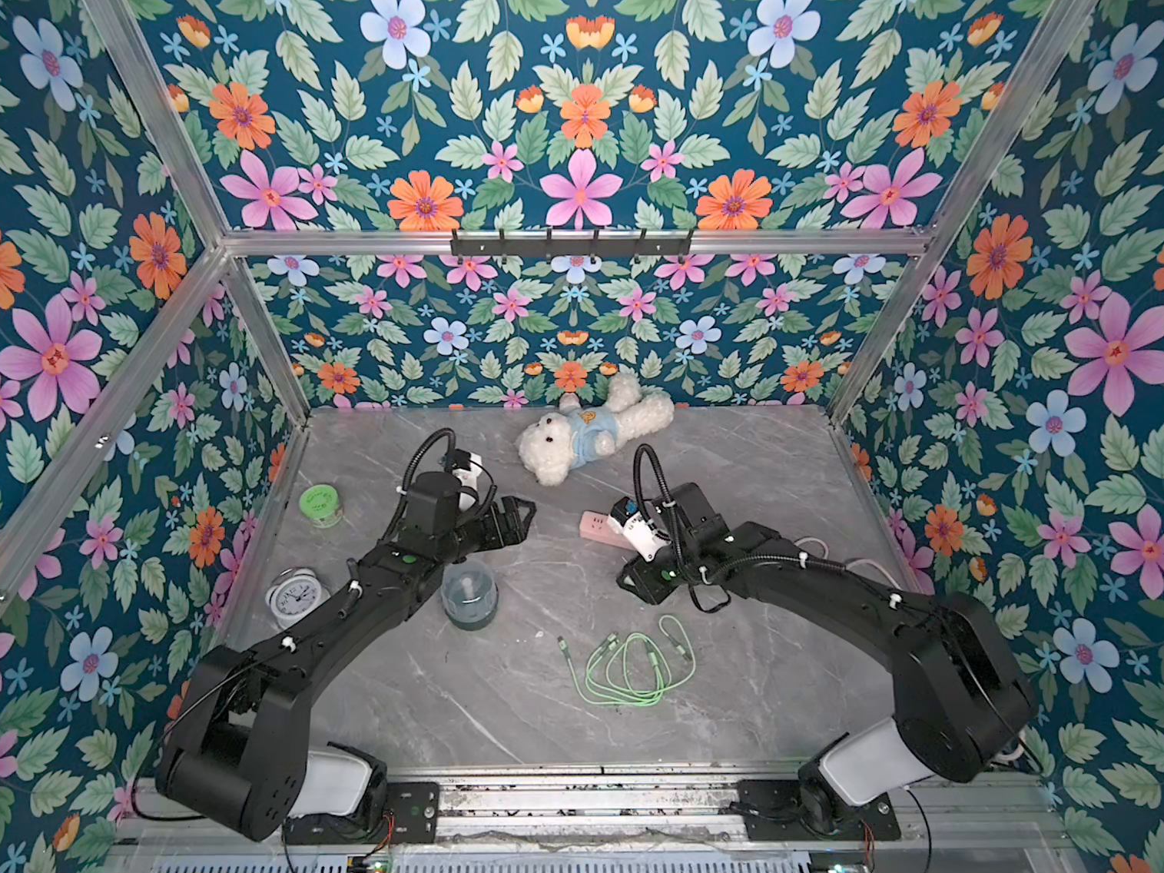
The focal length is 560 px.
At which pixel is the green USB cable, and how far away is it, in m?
(631, 670), 0.877 m
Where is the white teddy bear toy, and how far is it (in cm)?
(551, 444), 106.1 cm
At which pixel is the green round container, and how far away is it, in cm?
(320, 502), 102.0 cm
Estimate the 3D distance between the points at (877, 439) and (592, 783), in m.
0.86
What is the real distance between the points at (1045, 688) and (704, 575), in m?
0.55
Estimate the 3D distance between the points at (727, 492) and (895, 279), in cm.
48.8
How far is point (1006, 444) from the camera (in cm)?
82.7
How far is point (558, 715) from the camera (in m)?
0.84
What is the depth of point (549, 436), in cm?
106.0
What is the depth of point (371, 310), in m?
1.07
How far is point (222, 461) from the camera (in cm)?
100.6
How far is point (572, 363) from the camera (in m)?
1.17
